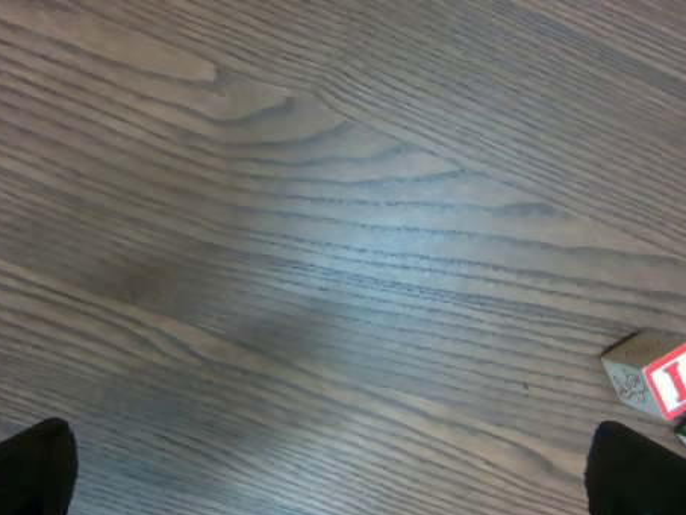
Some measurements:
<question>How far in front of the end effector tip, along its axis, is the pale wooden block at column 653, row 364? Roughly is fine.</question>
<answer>0.12 m</answer>
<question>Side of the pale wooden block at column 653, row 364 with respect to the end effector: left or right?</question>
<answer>right</answer>
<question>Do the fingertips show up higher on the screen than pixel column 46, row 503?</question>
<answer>yes</answer>
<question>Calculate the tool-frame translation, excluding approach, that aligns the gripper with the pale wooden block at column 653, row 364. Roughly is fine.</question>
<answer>right 0.16 m, down 0.07 m</answer>
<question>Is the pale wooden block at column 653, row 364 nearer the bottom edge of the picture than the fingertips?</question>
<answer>no</answer>
